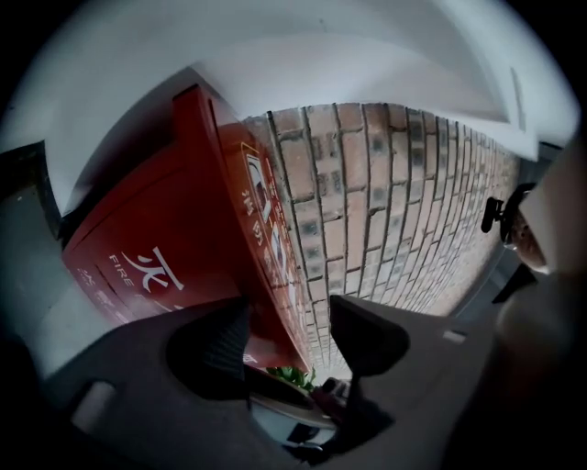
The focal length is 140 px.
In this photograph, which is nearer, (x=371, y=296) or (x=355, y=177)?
(x=355, y=177)

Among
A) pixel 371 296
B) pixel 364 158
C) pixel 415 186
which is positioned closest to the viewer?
pixel 364 158

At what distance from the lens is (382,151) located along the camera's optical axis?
24.5 cm

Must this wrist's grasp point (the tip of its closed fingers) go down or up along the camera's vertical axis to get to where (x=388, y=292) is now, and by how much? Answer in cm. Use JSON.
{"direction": "down", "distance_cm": 20.2}

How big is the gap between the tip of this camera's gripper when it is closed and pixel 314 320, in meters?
0.551

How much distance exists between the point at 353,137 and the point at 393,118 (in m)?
0.114

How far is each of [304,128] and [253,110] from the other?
0.098 meters

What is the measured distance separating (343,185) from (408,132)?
0.215 metres

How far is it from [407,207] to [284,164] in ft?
1.123

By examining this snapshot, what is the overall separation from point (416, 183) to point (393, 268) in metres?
0.299

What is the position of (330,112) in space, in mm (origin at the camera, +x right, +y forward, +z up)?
(68, 206, 226)

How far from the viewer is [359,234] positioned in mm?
342

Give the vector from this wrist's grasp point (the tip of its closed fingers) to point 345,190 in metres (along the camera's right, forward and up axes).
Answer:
(0.103, 0.173, 0.146)

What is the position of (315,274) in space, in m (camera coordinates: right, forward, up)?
(0.065, 0.398, -0.122)

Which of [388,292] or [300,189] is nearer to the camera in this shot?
[300,189]

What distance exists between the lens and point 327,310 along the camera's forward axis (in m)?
0.511

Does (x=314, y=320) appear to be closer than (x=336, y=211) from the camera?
No

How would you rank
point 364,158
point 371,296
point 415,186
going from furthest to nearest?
point 371,296, point 415,186, point 364,158

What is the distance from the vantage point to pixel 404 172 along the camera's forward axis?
0.268 m

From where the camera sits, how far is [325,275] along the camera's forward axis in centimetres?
40.4

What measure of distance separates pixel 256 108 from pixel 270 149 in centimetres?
7.8

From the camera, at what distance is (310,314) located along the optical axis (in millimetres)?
512

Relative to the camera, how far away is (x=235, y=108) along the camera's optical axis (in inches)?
7.07

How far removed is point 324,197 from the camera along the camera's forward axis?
0.288 metres

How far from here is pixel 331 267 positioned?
15.35 inches

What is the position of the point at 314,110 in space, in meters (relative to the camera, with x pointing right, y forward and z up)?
(0.037, 0.204, 0.225)
